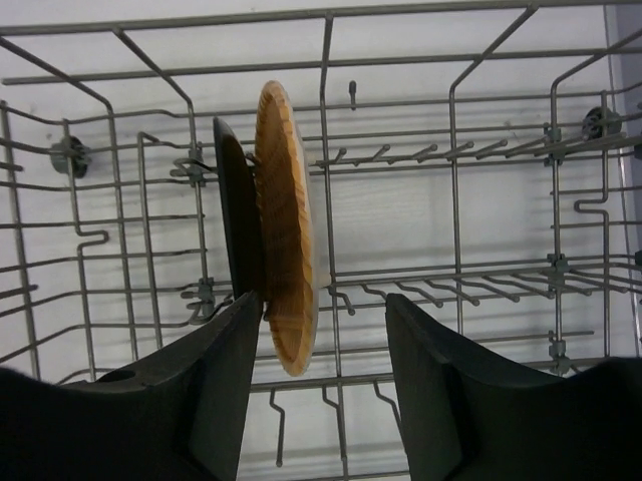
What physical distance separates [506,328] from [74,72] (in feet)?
1.511

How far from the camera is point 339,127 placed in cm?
36.1

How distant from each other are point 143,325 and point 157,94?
20.9 cm

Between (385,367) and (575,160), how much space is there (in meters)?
0.263

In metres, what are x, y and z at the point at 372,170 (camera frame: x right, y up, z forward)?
(0.043, 0.066, 0.361)

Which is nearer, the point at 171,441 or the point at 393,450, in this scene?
the point at 171,441

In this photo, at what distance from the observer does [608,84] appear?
367 mm

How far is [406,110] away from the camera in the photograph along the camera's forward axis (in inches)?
14.32

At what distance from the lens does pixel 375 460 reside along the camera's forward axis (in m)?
0.370

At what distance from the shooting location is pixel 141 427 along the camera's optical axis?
0.057 m

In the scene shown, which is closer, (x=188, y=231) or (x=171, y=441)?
(x=171, y=441)

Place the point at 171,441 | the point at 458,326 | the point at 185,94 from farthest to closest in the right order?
the point at 458,326 > the point at 185,94 > the point at 171,441

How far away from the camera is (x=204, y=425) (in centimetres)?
8.4

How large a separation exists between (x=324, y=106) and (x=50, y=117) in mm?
248

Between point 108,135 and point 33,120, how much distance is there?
69 millimetres

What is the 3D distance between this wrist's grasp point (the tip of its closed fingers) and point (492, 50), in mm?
215

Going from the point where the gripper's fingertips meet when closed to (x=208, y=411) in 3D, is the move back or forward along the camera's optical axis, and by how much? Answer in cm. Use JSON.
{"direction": "back", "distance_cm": 6.2}

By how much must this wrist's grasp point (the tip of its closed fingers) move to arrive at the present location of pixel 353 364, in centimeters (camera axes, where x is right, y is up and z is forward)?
(2.8, -8.9, 21.7)

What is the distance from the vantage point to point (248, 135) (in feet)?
1.171

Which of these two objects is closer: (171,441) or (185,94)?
(171,441)

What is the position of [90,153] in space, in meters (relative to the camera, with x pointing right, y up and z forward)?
(-0.212, 0.081, 0.353)

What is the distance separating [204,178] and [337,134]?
0.412ft

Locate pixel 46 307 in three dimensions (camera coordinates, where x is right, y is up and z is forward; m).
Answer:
(-0.257, -0.059, 0.359)

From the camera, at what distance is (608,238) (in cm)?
36.3

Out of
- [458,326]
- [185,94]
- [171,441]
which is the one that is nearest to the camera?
[171,441]

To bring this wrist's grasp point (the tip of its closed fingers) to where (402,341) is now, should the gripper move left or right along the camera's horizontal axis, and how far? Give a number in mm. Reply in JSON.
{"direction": "right", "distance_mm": 25}

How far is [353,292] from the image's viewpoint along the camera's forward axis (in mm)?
363
